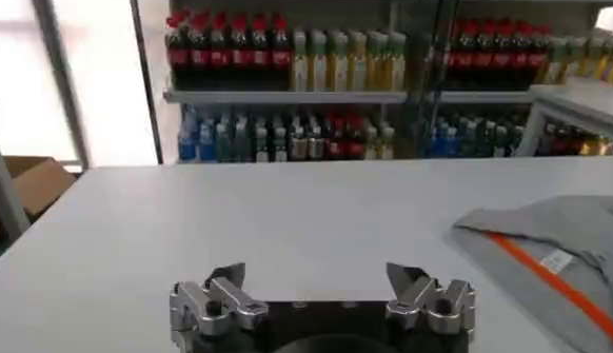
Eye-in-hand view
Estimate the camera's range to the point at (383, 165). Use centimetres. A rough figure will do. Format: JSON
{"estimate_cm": 58}
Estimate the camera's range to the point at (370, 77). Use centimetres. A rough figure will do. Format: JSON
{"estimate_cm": 131}
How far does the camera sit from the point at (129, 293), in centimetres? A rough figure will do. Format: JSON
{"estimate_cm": 31}
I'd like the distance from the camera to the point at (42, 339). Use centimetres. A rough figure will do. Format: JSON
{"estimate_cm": 26}
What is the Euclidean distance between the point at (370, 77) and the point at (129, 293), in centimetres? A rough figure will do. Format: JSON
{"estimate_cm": 118}
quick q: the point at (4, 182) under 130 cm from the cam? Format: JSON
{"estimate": true}
